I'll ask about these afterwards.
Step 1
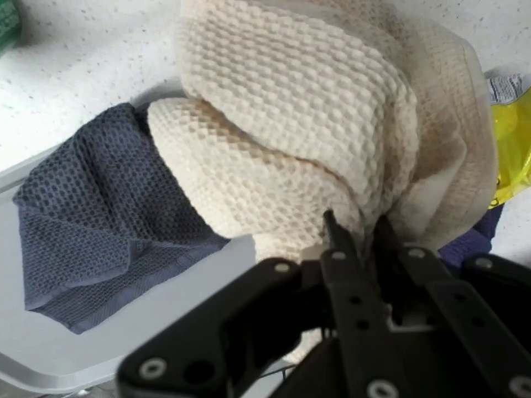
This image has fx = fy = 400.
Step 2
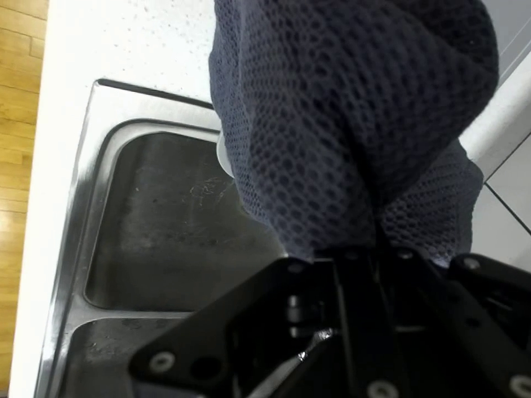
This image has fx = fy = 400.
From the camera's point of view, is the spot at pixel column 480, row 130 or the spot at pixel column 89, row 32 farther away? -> spot at pixel column 480, row 130
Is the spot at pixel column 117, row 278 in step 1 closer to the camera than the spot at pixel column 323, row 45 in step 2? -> no
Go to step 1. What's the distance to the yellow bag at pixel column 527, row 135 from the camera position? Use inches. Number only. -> 10.4
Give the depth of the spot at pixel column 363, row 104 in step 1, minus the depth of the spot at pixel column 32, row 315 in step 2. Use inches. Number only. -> -19.2
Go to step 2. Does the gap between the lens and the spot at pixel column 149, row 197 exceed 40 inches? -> no
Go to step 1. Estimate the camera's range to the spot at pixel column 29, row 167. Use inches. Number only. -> 12.9
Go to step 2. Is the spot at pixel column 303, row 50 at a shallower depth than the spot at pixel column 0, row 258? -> yes
